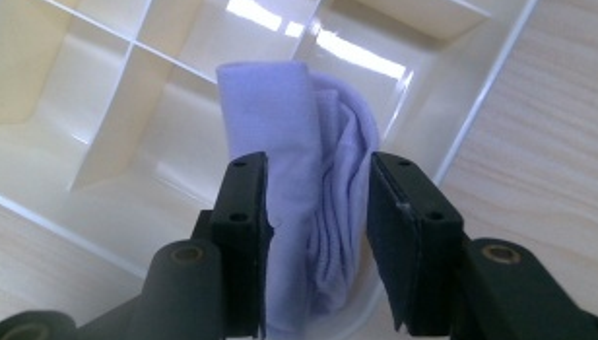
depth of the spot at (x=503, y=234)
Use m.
about 0.206 m

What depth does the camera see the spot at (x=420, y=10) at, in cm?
about 17.5 cm

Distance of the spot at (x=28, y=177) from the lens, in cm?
about 15.5 cm

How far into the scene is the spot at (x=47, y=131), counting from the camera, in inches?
about 8.2 in

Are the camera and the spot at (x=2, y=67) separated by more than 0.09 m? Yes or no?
yes

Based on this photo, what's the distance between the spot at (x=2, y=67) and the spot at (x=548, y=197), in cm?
about 25.4 cm

